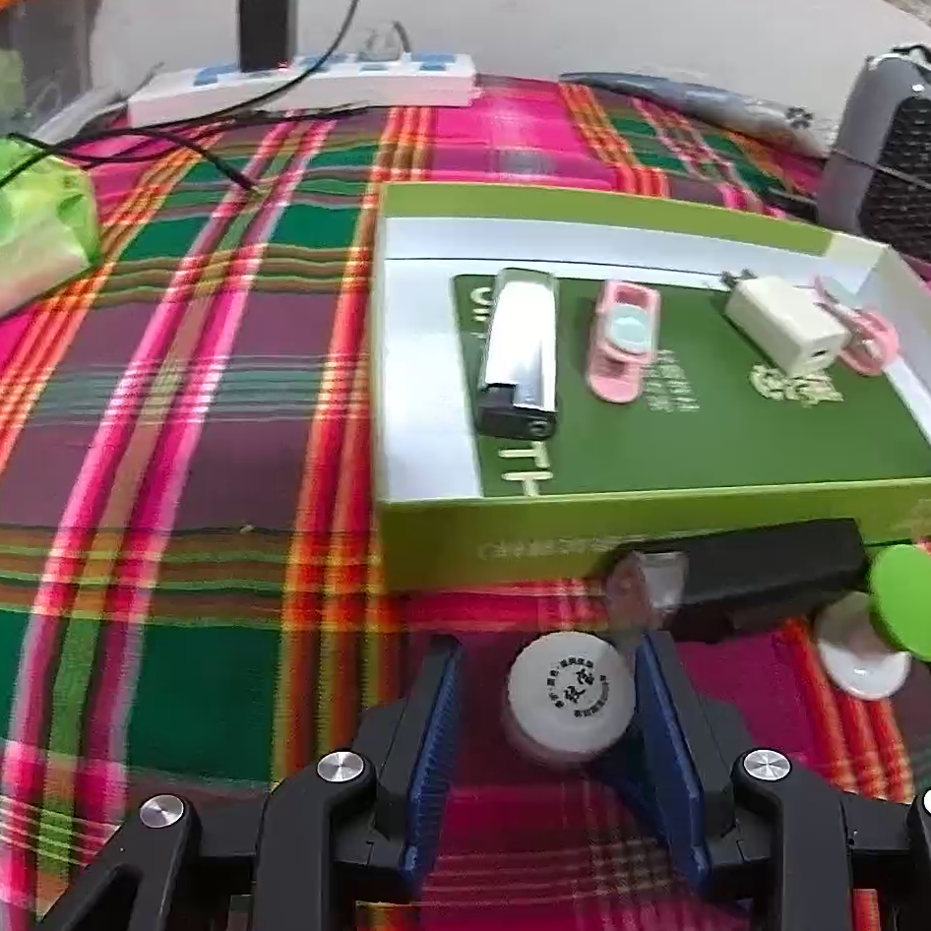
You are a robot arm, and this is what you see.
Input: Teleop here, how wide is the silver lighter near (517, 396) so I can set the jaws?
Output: 2.2 cm
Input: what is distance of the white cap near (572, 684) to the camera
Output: 11.8 cm
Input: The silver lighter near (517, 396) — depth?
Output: 17.1 cm
